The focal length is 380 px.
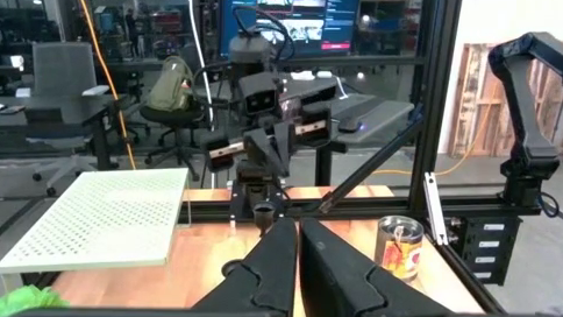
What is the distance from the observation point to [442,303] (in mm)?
606

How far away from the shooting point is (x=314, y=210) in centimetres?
83.8

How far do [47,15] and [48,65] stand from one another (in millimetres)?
816

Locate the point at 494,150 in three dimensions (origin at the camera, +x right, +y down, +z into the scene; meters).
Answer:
(1.975, -0.068, 3.603)

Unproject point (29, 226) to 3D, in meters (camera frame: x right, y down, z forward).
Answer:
(-1.667, 0.449, 2.365)

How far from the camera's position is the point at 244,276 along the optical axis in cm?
6.8

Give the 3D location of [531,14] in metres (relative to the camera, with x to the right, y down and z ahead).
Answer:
(2.032, -1.173, 3.207)

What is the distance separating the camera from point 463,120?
350.1 cm

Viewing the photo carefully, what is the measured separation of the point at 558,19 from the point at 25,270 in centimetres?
399.7

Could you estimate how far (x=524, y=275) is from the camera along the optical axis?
1986mm

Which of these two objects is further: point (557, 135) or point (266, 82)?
point (557, 135)

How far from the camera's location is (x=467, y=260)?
90.4 centimetres

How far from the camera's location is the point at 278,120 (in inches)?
20.90

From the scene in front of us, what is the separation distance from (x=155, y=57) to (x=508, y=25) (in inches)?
121.23

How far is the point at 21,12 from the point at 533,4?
4.39 metres

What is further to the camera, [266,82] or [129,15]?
[129,15]

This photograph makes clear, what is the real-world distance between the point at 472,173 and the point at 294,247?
3.60 meters

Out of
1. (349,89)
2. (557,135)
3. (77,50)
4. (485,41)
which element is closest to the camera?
(349,89)

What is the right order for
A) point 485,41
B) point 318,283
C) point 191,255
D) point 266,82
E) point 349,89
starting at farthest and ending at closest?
point 485,41, point 349,89, point 191,255, point 266,82, point 318,283

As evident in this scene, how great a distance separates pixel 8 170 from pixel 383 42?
11.920 ft

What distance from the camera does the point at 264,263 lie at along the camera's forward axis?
0.242 ft

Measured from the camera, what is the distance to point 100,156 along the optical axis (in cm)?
226.9
